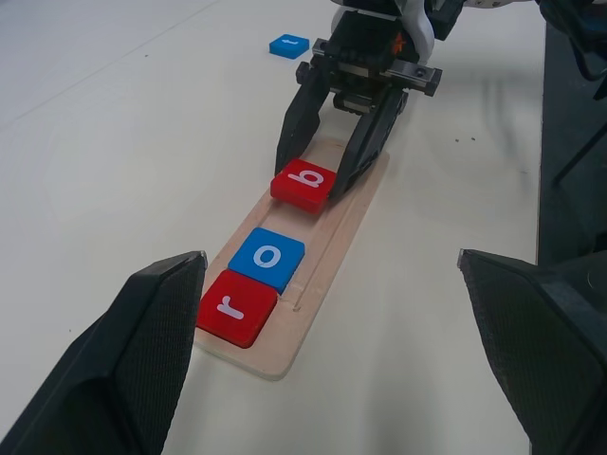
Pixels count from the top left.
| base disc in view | no |
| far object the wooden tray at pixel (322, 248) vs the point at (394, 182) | the point at (394, 182) |
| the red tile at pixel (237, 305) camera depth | 17.2 centimetres |
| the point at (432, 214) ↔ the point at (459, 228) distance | 1.7 centimetres |
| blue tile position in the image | (266, 258) |
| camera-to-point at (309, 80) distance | 22.4 centimetres |
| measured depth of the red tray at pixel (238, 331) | not found |
